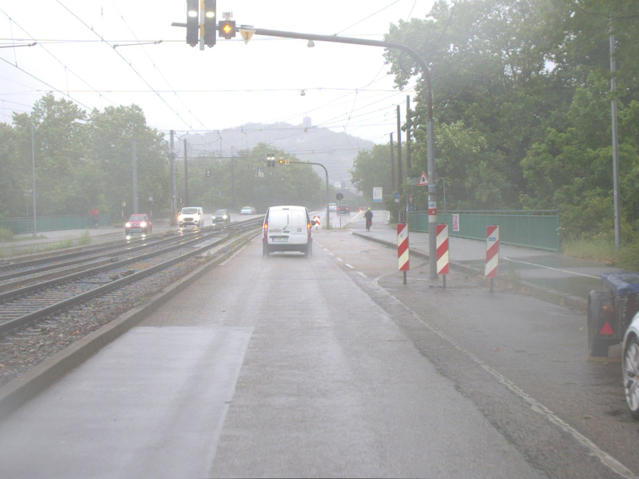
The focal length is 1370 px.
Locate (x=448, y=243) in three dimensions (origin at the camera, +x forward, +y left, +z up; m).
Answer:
(27.57, -2.59, -0.08)

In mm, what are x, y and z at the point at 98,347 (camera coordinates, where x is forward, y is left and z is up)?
(14174, 2298, -1117)

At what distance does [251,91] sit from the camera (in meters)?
31.3

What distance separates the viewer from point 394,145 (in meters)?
27.6

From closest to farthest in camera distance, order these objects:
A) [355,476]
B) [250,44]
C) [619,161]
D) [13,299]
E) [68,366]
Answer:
[355,476]
[68,366]
[13,299]
[250,44]
[619,161]

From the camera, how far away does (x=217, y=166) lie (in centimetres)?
3144

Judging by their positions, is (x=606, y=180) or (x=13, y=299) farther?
(x=606, y=180)

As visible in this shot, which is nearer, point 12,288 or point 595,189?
point 12,288

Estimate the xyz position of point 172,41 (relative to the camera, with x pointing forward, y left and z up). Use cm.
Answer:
(3102, 333, 447)

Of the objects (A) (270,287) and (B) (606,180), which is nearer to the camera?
(A) (270,287)

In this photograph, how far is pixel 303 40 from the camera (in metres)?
31.2

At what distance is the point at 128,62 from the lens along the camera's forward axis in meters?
31.0

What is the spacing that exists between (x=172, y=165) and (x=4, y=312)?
35.1 feet

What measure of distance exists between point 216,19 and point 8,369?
19232mm

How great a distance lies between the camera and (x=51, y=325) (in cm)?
1831

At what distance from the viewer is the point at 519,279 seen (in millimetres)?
28837

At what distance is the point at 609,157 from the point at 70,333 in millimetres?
32247

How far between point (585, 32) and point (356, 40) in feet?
16.9

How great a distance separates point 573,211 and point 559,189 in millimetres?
2101

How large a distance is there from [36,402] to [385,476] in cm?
387

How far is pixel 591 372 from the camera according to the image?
13.3m

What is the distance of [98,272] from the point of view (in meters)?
33.6

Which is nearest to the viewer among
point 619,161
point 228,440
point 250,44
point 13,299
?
point 228,440
